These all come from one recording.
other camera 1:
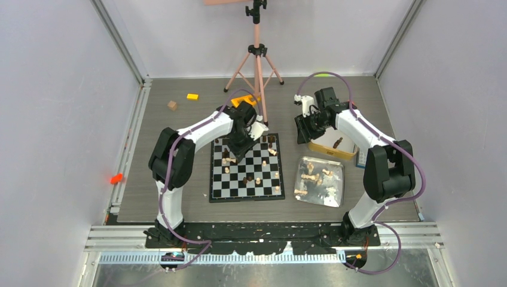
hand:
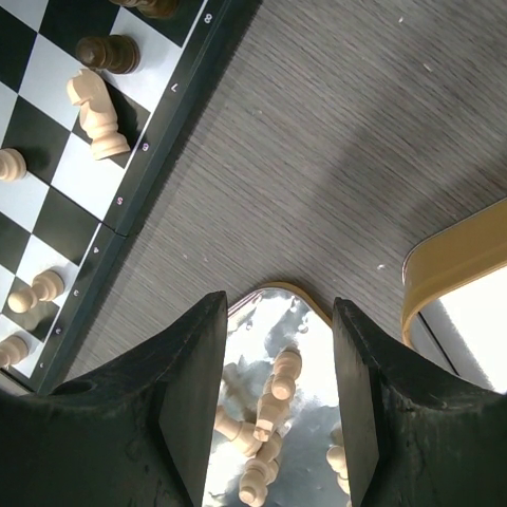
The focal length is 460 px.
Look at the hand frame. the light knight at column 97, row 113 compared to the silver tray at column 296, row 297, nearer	light knight
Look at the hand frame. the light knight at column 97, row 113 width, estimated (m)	0.016
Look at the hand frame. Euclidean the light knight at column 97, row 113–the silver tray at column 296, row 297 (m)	0.127
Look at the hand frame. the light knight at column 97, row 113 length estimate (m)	0.038
